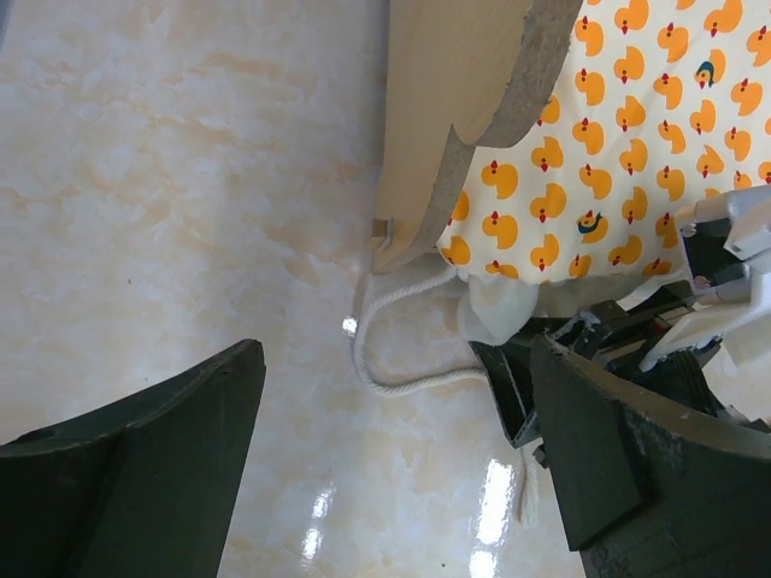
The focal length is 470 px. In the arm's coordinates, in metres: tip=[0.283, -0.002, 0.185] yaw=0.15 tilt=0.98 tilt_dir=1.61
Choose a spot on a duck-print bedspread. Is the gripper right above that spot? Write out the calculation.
Duck-print bedspread: at (654, 123)
Where the gripper would land: (356, 343)
Error right in the image ≈ 0.128 m
Error up in the image ≈ 0.101 m
Image right, in the arm's axes = (cos(yaw), sin(yaw)) = (cos(0.15), sin(0.15)) = (0.989, 0.149)
Image up, in the arm's axes = (-sin(yaw), cos(yaw)) = (-0.149, 0.989)
Move = error right × image right + error up × image up = 0.128 × (0.989, 0.149) + 0.101 × (-0.149, 0.989) = (0.112, 0.119) m
Goal = tip + move = (0.283, -0.002) + (0.112, 0.119) = (0.395, 0.117) m
Length of the move = √(0.112² + 0.119²) = 0.163 m
Lined up (within 0.02 m)? 0.163 ≥ 0.02, so no
